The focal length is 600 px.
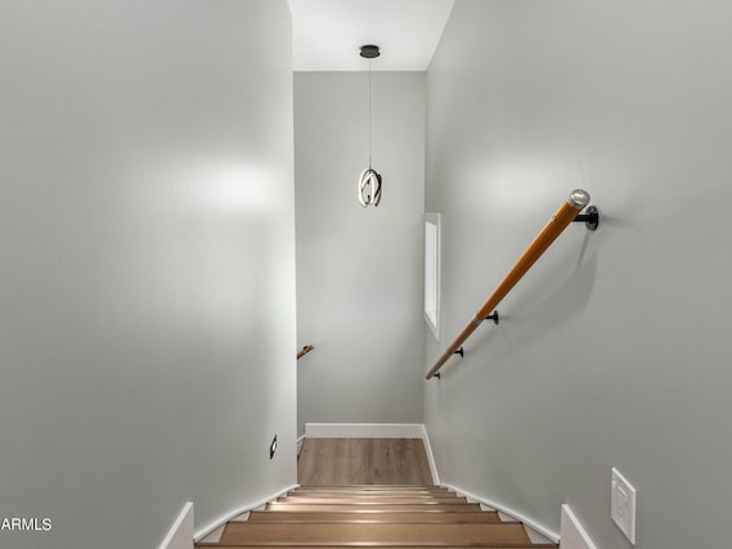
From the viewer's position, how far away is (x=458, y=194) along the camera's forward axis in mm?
3535

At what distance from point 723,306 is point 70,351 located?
1057 millimetres

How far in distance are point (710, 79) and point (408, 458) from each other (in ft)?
15.9

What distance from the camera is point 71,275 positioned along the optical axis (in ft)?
3.38

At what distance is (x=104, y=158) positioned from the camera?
1.14 m

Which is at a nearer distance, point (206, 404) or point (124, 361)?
point (124, 361)

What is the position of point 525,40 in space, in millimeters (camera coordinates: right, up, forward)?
(536, 787, 2011)

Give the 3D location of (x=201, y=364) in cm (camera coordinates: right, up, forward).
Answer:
(-50, -27, 183)

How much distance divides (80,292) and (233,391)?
4.09ft

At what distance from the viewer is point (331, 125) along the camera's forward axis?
5.47 metres

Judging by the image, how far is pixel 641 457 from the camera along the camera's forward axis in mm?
1179

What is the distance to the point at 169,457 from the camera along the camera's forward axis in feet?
5.10

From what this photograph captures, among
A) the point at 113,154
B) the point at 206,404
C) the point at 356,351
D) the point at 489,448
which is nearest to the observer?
the point at 113,154

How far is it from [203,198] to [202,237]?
0.39ft

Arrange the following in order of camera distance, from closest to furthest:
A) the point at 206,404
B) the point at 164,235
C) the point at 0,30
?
the point at 0,30 < the point at 164,235 < the point at 206,404

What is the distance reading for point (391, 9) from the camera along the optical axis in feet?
12.7

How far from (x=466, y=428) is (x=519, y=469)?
1.10 m

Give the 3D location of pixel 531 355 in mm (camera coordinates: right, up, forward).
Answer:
(536, -262, 1932)

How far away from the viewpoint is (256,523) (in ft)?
6.94

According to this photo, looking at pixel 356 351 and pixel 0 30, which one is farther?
pixel 356 351

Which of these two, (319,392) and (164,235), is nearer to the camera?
(164,235)

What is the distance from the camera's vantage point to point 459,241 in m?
3.45

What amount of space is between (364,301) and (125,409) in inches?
174
